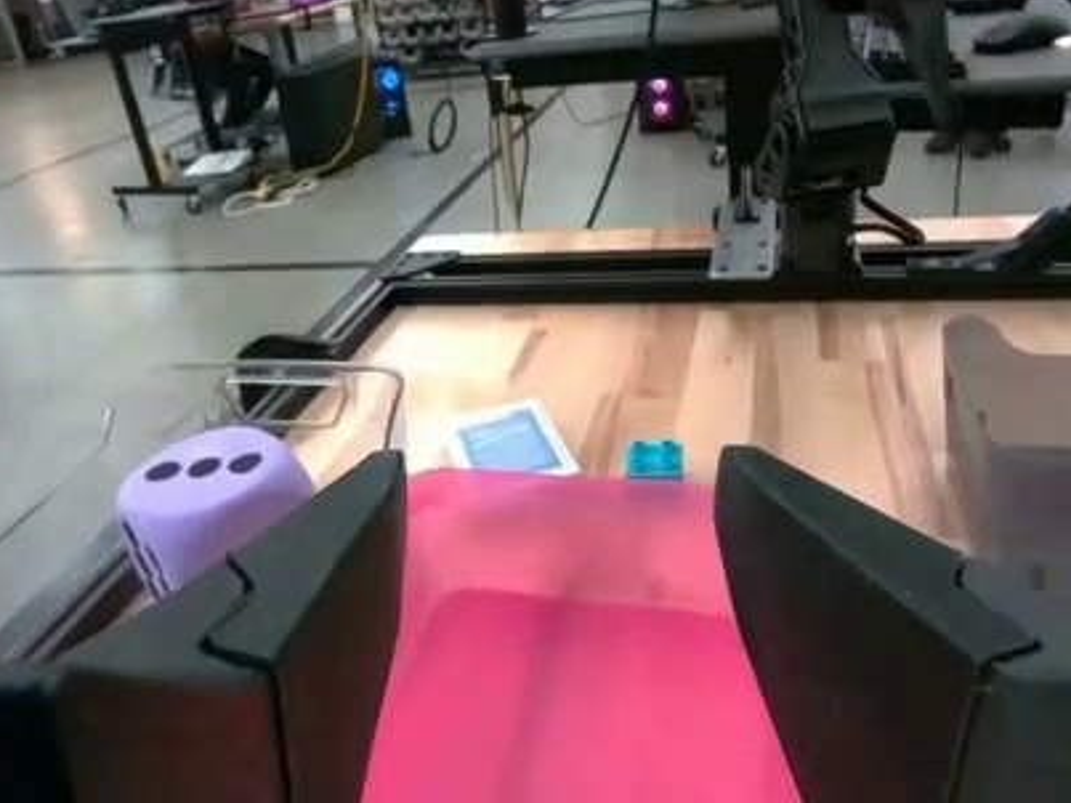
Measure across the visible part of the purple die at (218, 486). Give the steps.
Physical size ≈ 8.5 cm
Edge pixels: (128, 546), (283, 443)
Size in pixels = √((283 - 128)² + (546 - 443)²) = 186 px
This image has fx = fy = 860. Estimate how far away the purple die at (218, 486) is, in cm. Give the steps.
Distance = focal length · physical size / size in pixels = 860 · 8.5 / 186 = 39.3 cm
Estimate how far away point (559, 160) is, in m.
4.012
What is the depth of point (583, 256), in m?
0.778
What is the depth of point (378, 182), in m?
4.335
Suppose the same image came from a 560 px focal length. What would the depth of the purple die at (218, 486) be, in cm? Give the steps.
Distance = focal length · physical size / size in pixels = 560 · 8.5 / 186 = 25.6 cm
